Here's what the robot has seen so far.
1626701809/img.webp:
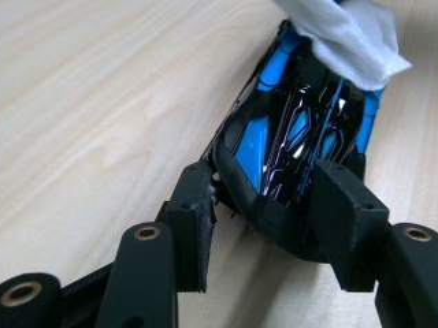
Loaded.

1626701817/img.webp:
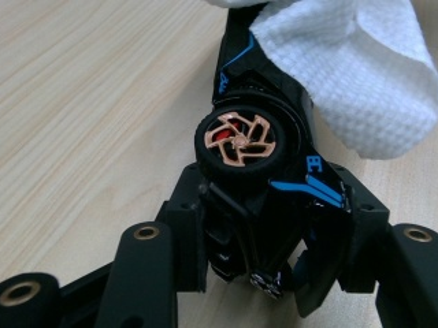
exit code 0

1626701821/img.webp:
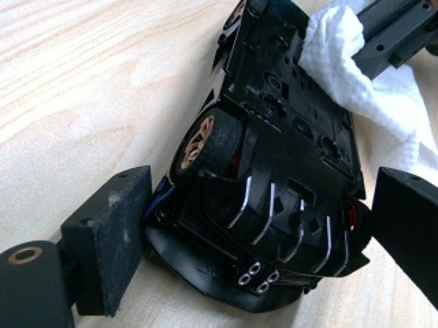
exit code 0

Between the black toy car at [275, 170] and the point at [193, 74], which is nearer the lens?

the black toy car at [275, 170]

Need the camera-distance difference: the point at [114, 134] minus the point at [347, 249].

4.0 centimetres

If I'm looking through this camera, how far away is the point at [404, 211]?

7.3 centimetres

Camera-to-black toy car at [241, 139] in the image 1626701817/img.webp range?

8.2 centimetres

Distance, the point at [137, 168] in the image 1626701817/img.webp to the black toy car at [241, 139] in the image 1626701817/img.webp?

8.3 centimetres

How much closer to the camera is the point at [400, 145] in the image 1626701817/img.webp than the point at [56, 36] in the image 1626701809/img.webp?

10.5 centimetres

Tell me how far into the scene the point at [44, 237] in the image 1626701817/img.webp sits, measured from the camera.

13.3 centimetres

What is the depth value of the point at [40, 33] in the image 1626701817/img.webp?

22.9 centimetres

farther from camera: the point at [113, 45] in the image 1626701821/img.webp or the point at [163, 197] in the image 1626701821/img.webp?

the point at [113, 45] in the image 1626701821/img.webp

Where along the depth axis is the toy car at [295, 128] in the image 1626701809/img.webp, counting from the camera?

9.8 centimetres

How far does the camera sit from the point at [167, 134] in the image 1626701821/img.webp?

12.6 centimetres

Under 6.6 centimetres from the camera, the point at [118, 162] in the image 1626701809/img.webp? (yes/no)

no

